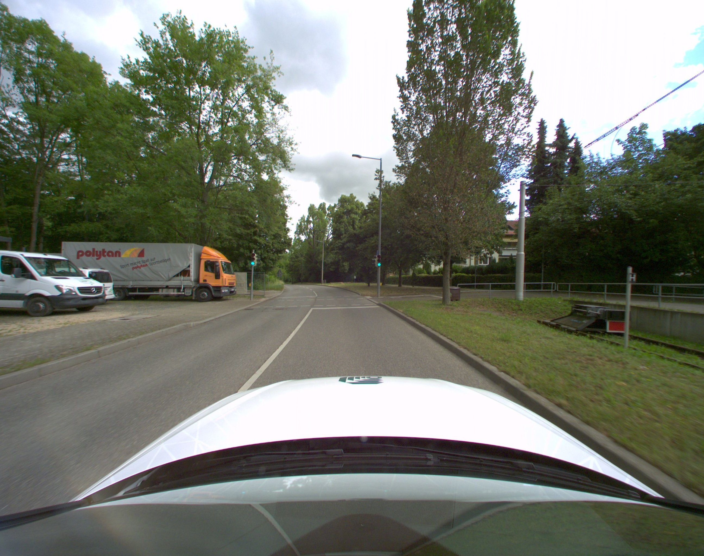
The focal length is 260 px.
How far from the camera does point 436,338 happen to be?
625 centimetres

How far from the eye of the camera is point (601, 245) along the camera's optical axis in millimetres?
19458

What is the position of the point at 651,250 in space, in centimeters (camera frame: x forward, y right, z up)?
(1796, 2013, 175)

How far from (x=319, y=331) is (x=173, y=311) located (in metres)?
7.93

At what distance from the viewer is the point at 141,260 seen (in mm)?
15594

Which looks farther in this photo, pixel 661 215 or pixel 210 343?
pixel 661 215

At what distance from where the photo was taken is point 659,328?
9.34 meters

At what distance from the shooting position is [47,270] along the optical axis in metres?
11.0

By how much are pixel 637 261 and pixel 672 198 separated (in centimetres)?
462

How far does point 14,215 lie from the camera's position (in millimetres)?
23065

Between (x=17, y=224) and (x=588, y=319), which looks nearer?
(x=588, y=319)

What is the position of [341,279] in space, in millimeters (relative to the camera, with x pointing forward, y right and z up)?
(62430, -3728, -705)

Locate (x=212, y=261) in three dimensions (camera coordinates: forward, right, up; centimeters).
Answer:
(1635, -899, 95)

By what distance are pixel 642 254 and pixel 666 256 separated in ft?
6.19

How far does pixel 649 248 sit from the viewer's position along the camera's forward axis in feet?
58.1

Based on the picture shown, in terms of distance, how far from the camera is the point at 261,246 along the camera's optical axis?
2992 centimetres

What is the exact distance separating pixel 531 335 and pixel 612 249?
19119 millimetres

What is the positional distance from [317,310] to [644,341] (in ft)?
38.5

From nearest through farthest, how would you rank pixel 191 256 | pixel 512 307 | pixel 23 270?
pixel 23 270 → pixel 512 307 → pixel 191 256

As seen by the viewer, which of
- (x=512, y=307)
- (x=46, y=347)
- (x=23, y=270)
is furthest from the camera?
(x=512, y=307)

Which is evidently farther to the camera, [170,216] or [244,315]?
[170,216]

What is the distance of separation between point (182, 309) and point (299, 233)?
6016 centimetres

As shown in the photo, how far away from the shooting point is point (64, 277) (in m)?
9.99
